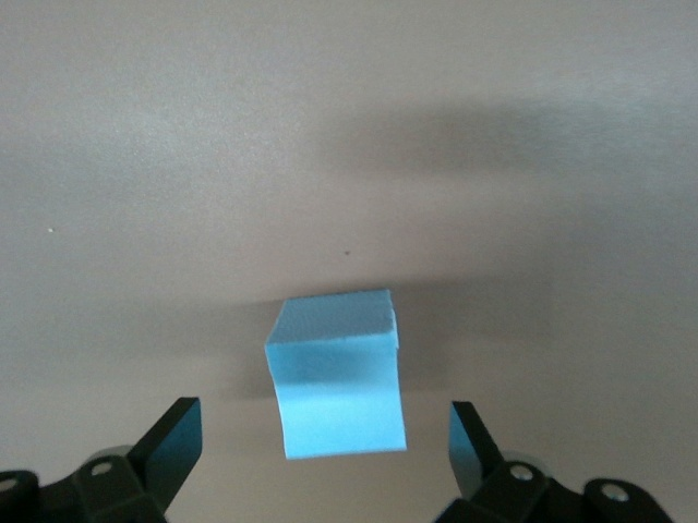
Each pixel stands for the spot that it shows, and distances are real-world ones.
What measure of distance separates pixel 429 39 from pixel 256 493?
11.15 inches

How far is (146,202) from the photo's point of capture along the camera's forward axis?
0.729 feet

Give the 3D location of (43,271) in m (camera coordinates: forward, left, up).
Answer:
(0.235, 0.174, -0.003)

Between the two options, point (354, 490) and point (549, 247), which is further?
point (354, 490)

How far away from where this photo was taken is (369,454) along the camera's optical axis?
0.861ft

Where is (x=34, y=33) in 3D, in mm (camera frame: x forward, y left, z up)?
(201, 152, 111)

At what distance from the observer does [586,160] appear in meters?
0.210

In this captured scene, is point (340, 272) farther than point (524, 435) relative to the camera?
No

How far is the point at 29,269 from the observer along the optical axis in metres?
0.235

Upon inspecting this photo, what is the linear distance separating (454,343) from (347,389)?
8.0 cm

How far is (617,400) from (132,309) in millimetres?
287

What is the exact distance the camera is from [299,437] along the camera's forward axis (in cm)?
19.4

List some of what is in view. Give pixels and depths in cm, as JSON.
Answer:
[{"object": "blue block", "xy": [336, 376], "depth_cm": 18.6}]

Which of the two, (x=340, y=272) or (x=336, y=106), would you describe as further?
(x=340, y=272)

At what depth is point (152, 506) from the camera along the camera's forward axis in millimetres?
86

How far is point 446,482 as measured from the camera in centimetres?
26.7

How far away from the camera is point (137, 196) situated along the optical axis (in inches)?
8.71

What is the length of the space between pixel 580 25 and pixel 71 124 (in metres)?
0.251
